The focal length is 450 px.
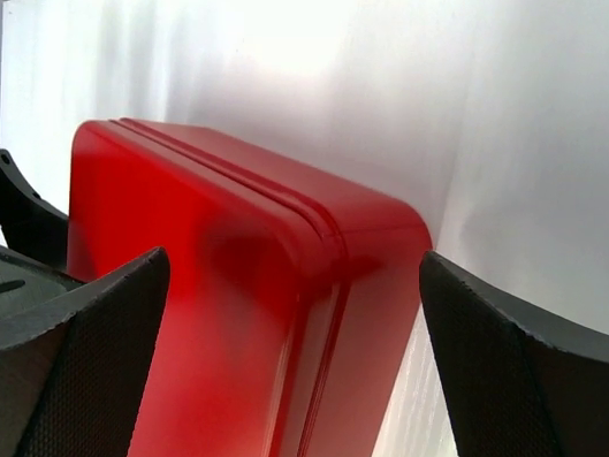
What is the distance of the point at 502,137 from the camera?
15.4cm

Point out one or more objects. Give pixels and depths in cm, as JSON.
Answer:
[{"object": "box", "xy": [242, 313], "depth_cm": 14.3}]

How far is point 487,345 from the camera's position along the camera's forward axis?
0.323 feet

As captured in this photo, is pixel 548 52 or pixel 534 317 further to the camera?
pixel 548 52

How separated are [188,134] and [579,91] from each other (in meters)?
0.175

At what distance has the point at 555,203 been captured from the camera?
0.471 ft

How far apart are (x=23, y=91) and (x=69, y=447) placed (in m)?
0.573

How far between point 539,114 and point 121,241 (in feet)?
0.581

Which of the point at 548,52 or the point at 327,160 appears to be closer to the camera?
the point at 548,52

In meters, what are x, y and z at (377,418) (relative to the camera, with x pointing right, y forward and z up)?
(0.029, 0.185, -0.077)

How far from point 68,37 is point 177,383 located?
0.394m

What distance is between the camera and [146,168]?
18.4cm

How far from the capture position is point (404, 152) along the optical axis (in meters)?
0.180

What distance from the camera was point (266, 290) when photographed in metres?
0.134

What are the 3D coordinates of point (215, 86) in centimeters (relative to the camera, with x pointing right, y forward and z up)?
(-5.3, 26.4, 8.4)

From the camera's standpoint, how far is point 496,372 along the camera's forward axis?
0.309 ft

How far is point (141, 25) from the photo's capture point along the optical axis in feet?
1.064

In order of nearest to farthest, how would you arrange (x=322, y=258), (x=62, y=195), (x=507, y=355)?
(x=507, y=355) → (x=322, y=258) → (x=62, y=195)
